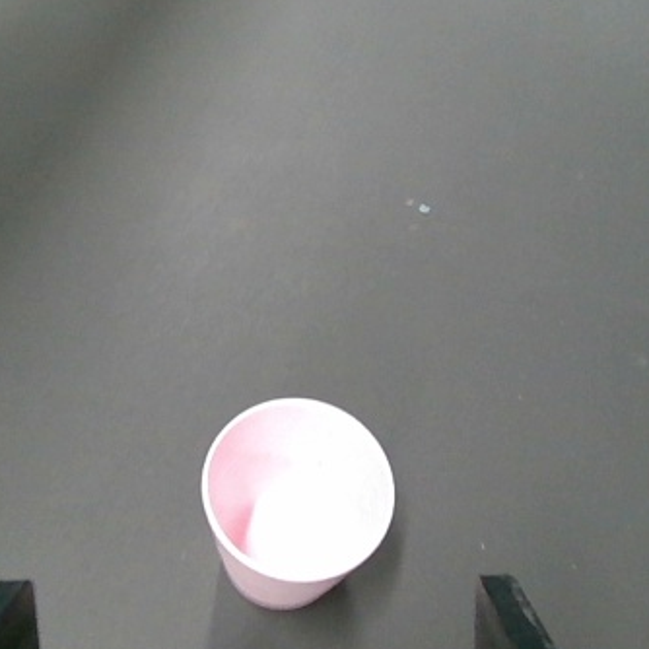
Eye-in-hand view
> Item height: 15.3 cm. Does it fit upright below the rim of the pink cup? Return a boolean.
False
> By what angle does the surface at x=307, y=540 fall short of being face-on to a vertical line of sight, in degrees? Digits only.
7
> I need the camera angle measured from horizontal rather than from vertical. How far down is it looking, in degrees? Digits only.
55
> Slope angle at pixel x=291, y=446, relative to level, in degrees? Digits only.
85
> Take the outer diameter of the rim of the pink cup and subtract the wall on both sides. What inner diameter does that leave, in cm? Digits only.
7.0
